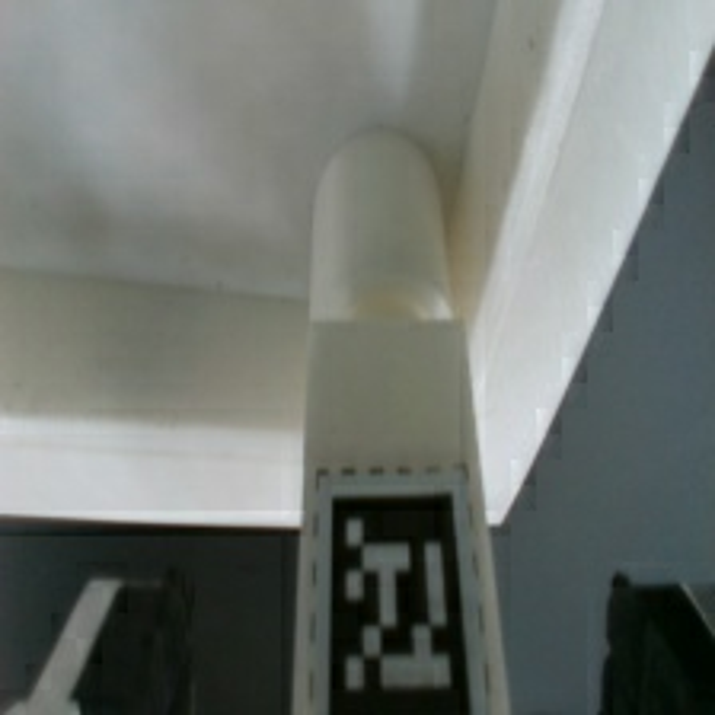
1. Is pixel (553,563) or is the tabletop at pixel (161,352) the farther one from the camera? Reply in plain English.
Ranking pixel (553,563) and the tabletop at pixel (161,352) by depth, the farther comes out as pixel (553,563).
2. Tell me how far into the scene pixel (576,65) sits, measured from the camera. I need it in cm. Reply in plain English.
The camera is separated from pixel (576,65) by 8 centimeters.
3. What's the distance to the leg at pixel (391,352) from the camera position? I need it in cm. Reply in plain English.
Relative to the camera, the leg at pixel (391,352) sits at a depth of 10 centimeters.
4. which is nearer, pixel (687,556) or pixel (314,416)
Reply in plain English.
Between pixel (687,556) and pixel (314,416), the lens is nearest to pixel (314,416).
